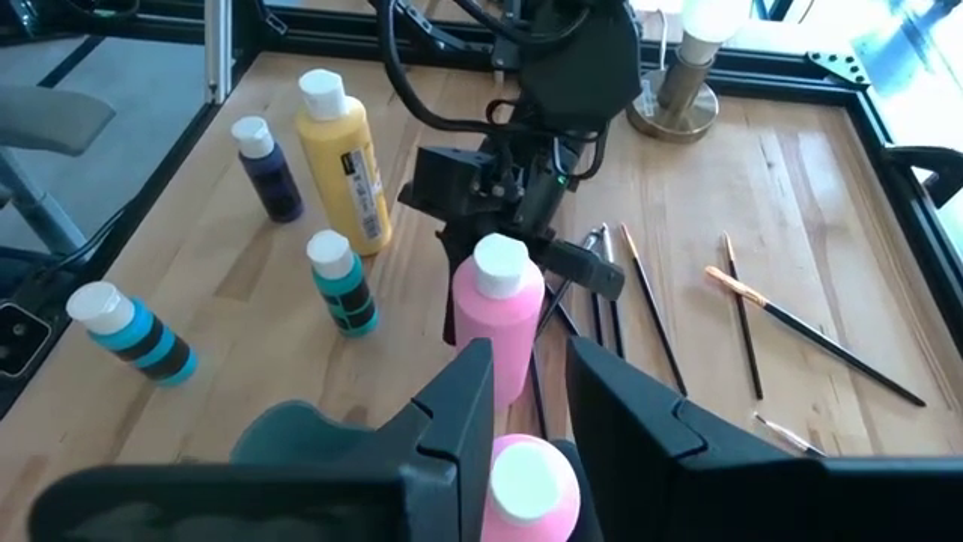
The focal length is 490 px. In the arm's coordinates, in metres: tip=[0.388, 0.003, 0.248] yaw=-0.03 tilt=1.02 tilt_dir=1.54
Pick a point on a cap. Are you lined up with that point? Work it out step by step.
Cap: pixel (530, 482)
Where the gripper would land if lowered straight down: (518, 469)
Error right in the image ≈ 0.004 m
Error up in the image ≈ -0.005 m
Image right, in the arm's axes = (cos(yaw), sin(yaw)) = (cos(-0.03), sin(-0.03)) = (1.000, -0.030)
Image up, in the arm's axes = (-sin(yaw), cos(yaw)) = (0.030, 1.000)
Move = error right * image right + error up * image up = 0.004 * (1.000, -0.030) + (-0.005) * (0.030, 1.000) = (0.004, -0.005) m
Goal = tip + move = (0.388, 0.003) + (0.004, -0.005) = (0.392, -0.002) m
Length of the move = sqrt(0.004^2 + (-0.005)^2) = 0.006 m
Lined up (within 0.02 m)? 0.006 < 0.02, so yes
